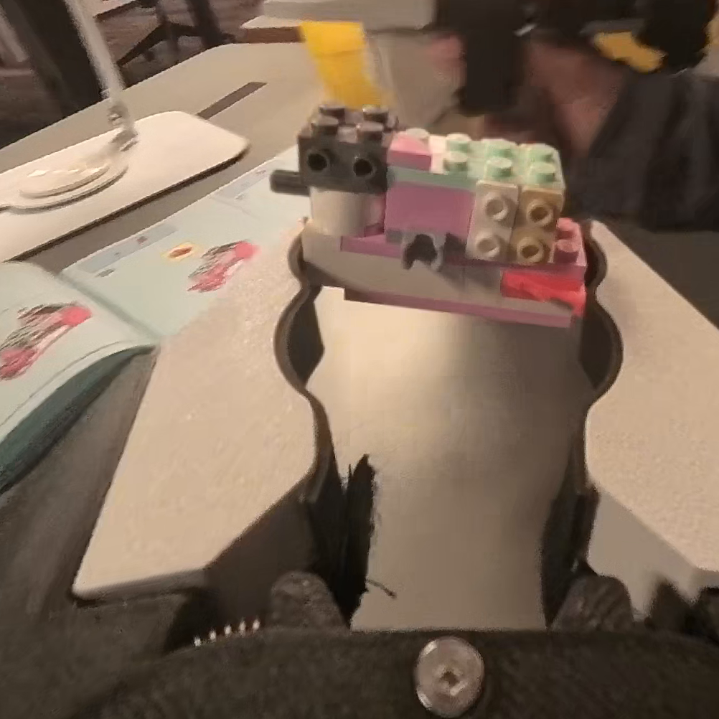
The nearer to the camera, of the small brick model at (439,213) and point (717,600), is point (717,600).
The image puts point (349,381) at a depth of 0.243 m.
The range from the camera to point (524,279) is 0.107 m.
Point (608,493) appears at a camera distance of 0.069 m.
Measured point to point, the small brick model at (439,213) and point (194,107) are 0.517 m apart.
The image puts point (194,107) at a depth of 0.544 m.
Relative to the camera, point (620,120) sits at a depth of 0.226 m.
